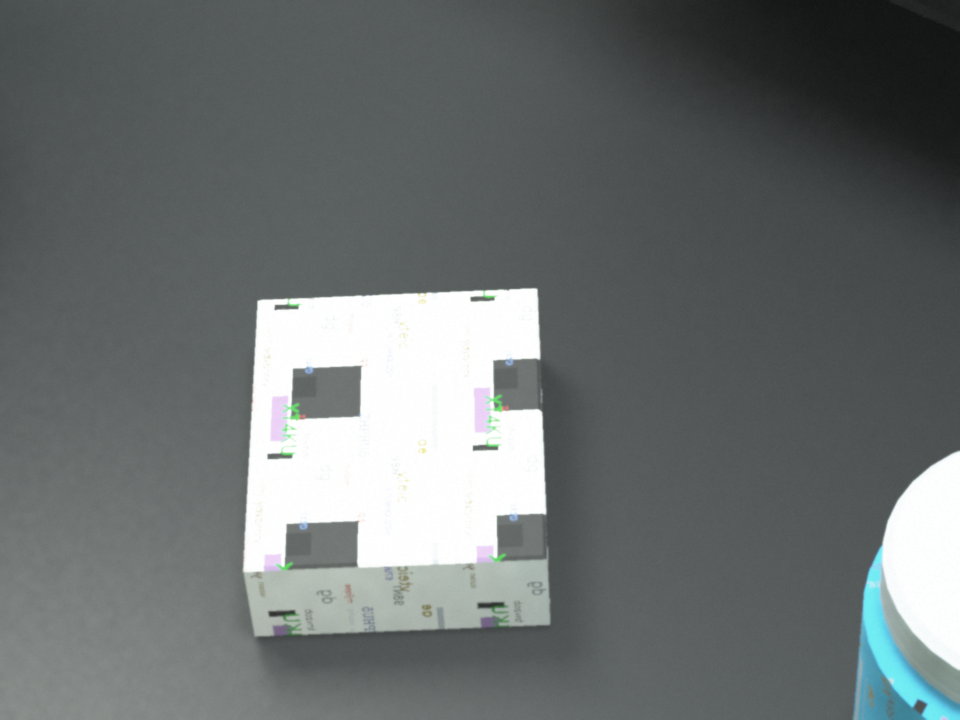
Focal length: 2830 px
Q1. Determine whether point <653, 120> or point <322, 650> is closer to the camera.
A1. Should be point <322, 650>.

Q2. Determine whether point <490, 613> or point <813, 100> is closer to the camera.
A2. Should be point <490, 613>.

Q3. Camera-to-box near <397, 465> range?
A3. 0.704 m, roughly.

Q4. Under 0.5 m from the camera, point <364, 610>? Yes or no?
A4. no

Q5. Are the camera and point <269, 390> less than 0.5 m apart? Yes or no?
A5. no

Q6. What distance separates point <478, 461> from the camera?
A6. 0.704 m from the camera.

